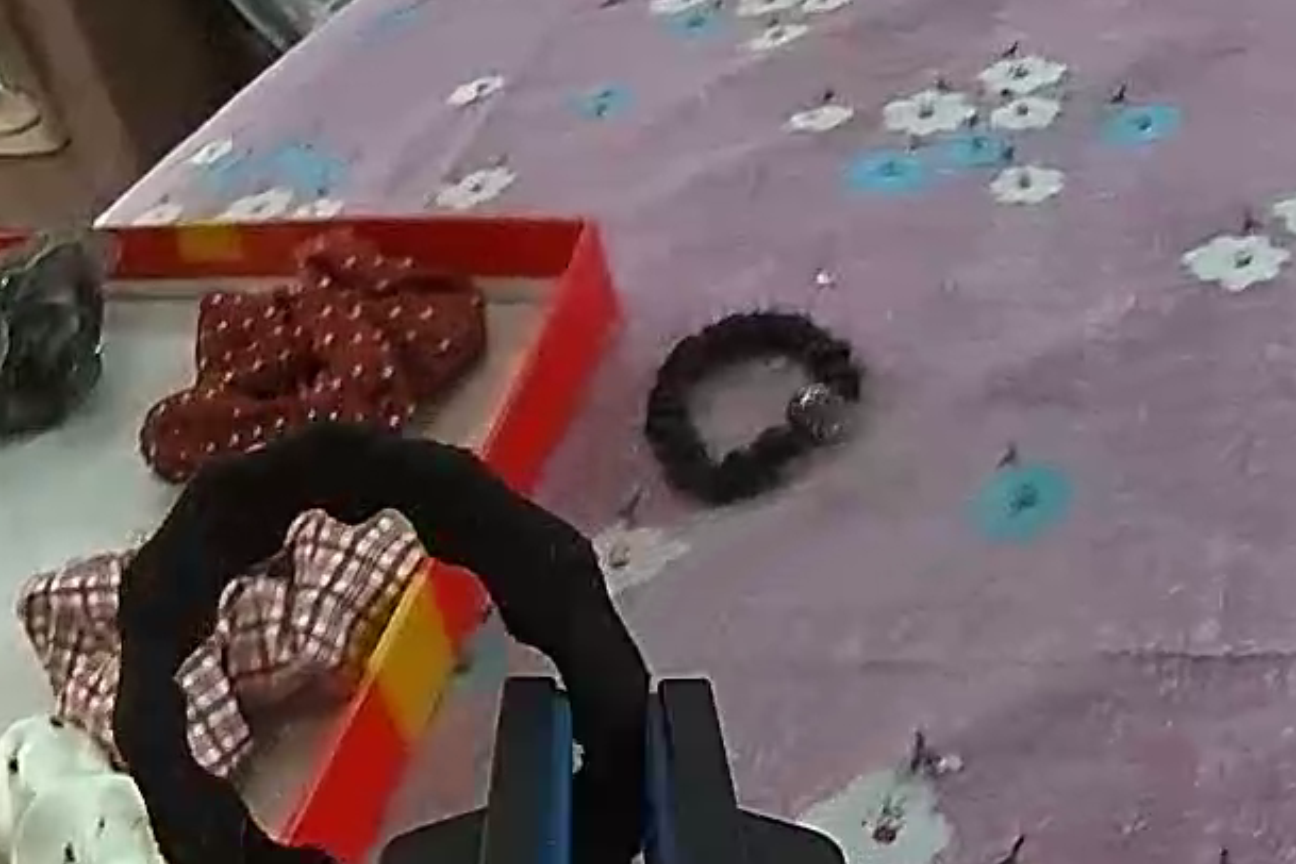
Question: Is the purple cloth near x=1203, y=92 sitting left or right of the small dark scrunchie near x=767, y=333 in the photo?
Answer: right

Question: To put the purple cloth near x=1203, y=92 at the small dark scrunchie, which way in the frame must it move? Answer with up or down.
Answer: down

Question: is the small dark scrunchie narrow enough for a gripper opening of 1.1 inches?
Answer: nope

